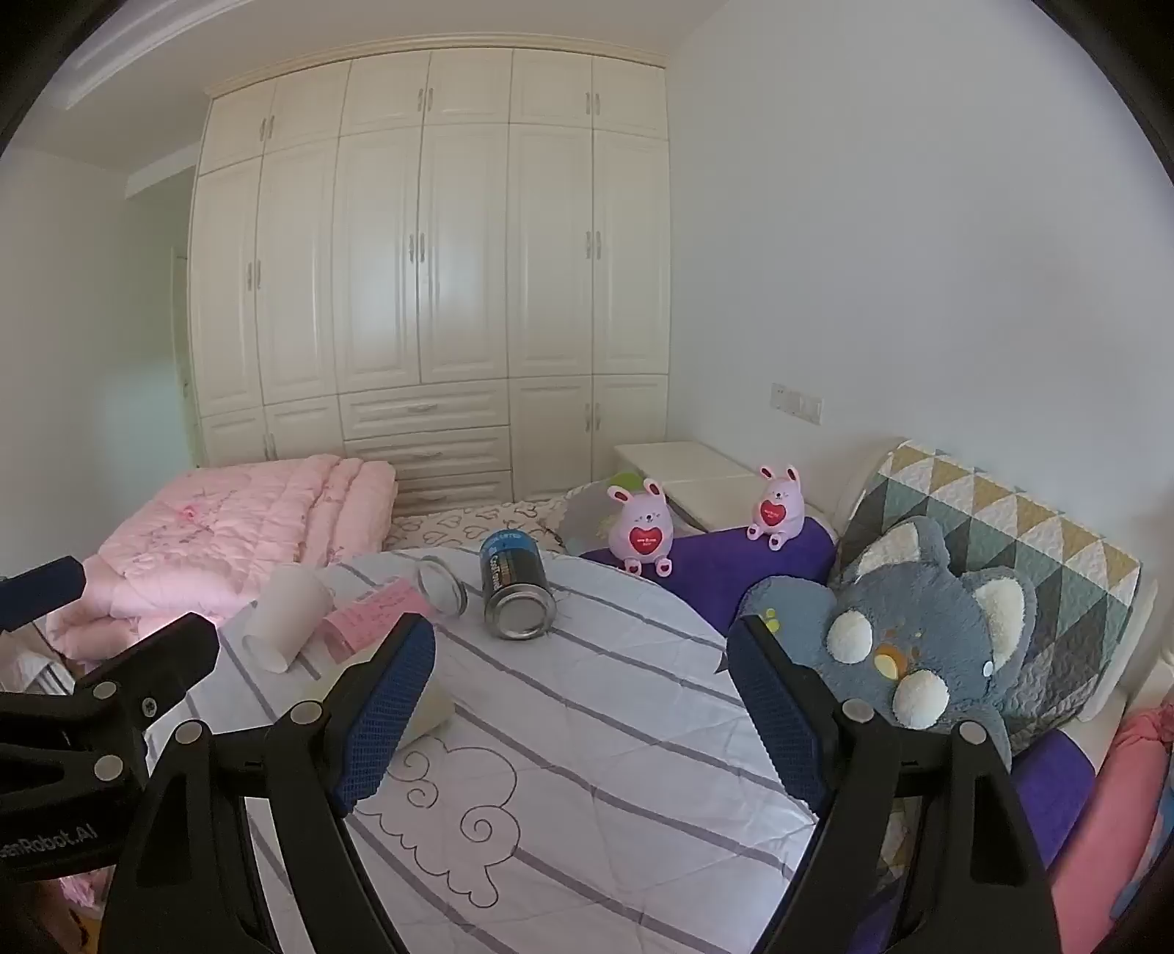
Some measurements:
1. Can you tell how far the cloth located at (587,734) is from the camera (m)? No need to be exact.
0.30 meters
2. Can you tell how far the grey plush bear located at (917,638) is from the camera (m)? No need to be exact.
0.52 meters
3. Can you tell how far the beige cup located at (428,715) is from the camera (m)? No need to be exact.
0.27 meters
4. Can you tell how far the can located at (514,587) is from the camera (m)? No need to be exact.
0.38 meters
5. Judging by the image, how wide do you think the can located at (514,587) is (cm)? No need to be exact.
6 centimeters
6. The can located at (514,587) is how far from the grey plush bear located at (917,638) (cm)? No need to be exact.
60 centimeters
